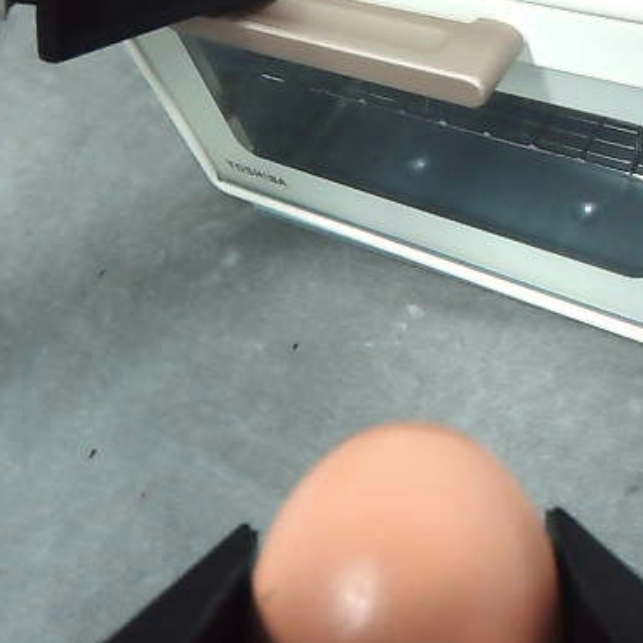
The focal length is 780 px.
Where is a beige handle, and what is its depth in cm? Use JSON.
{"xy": [447, 61], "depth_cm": 24.1}
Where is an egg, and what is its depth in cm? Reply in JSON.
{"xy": [405, 576], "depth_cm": 8.8}
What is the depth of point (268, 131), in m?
0.444
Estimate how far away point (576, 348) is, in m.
0.396
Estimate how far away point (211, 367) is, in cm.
43.9
